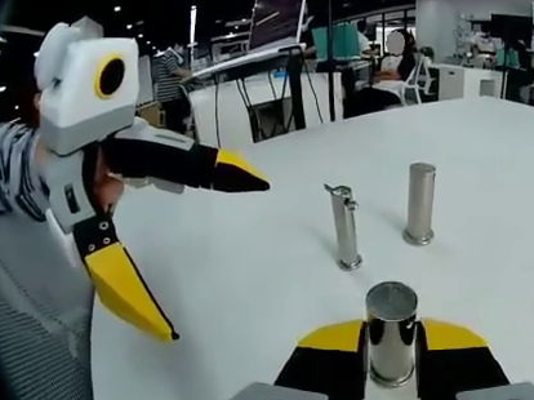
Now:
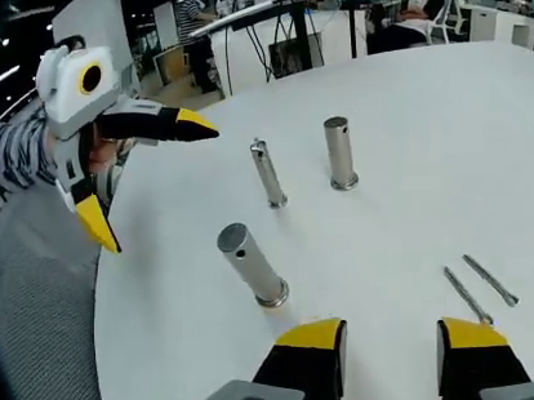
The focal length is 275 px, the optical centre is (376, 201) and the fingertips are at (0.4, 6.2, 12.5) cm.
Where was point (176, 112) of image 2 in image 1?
[213, 152]
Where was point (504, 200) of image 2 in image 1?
out of view
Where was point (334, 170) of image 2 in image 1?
[411, 223]
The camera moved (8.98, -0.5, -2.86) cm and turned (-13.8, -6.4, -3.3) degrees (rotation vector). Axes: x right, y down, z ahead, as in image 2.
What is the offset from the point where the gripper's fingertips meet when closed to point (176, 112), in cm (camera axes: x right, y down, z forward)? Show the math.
Same point in image 1: (213, 152)
Lens distortion: too large to triangulate
Estimated depth ≈ 19.8 cm
Right of the camera ≈ -18.9 cm
Down from the camera ≈ -8.4 cm
From the fingertips = (right, down, depth) - fingertips = (-18.9, -8.4, 19.8) - (0.4, 6.2, 12.5) = (-19.3, -14.6, 7.3) cm
Between the fingers? no
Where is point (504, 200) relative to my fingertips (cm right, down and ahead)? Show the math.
Same point in image 1: out of view, so can't triangulate
Estimated depth ≈ 22.9 cm
Right of the camera ≈ 11.6 cm
Down from the camera ≈ -0.1 cm
From the fingertips = (right, down, depth) - fingertips = (11.6, -0.1, 22.9) - (0.4, 6.2, 12.5) = (11.2, -6.3, 10.4) cm
Between the fingers? no
